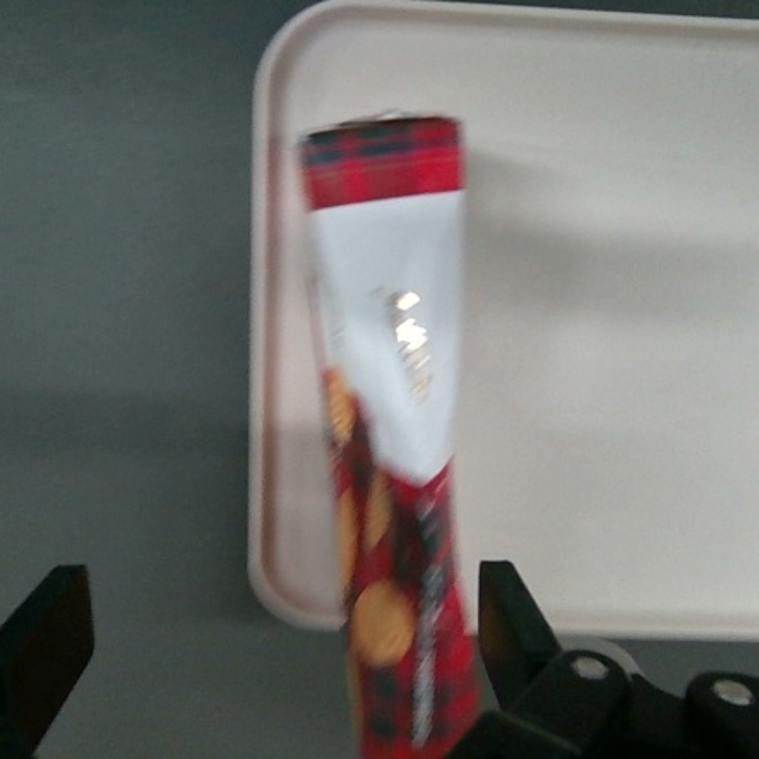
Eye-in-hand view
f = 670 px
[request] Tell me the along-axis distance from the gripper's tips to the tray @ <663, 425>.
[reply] 12.6 cm.
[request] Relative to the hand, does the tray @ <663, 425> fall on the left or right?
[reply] Right.
